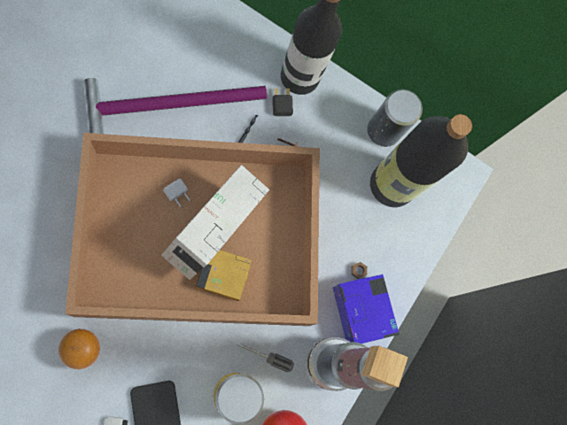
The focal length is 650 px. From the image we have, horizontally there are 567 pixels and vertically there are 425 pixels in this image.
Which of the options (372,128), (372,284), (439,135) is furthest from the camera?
(372,128)

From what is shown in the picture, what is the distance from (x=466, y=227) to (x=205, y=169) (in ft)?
4.060

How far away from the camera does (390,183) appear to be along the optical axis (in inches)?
43.36

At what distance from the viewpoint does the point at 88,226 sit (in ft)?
3.577

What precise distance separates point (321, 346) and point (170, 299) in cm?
26.7

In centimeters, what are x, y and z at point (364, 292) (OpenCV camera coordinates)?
(13.6, 13.5, 109.3)

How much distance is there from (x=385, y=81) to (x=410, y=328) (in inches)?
35.04

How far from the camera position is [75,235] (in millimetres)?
1027

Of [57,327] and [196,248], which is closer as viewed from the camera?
[196,248]

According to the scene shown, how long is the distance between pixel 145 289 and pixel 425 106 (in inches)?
29.88

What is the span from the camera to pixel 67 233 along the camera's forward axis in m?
1.100

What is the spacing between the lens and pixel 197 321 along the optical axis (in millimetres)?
1093

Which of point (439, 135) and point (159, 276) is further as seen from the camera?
point (159, 276)

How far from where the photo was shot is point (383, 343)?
113.4cm

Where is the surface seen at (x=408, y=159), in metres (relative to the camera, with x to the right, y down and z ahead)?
(0.192, -0.081, 0.997)

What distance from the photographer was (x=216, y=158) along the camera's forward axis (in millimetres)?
1150

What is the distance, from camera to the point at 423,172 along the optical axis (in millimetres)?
989
